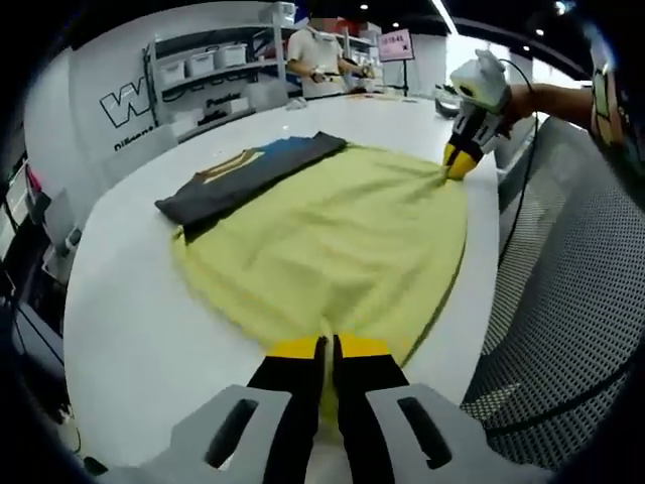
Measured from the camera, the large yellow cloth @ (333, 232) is 19.3 centimeters away.
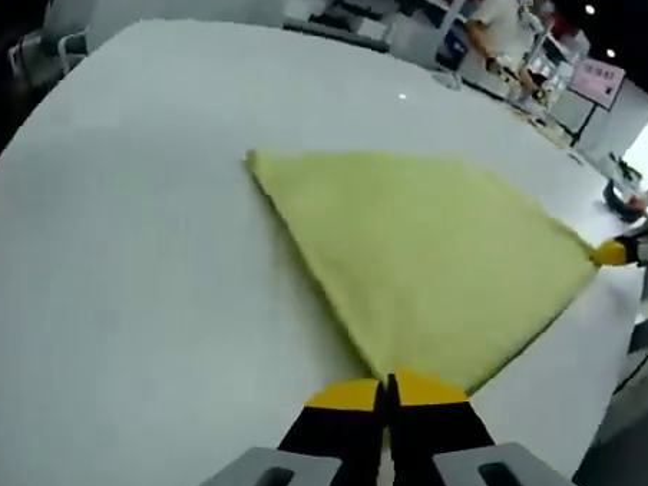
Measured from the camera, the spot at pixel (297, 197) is 20.9 centimeters away.
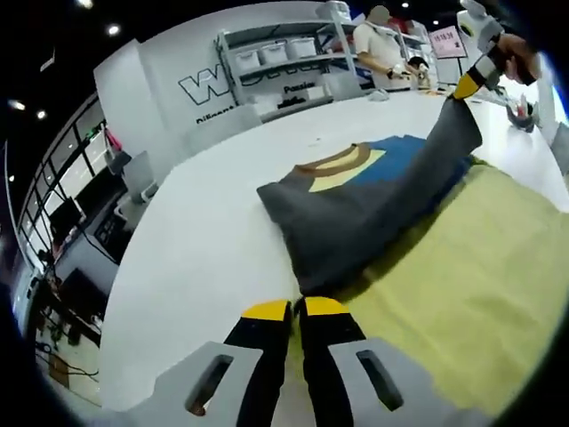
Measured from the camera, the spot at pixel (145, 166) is 145.6 centimeters away.
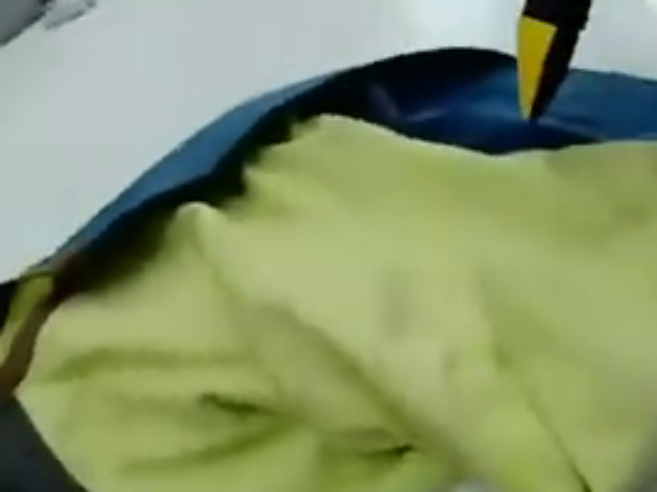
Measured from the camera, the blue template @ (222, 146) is 26.9 centimeters away.
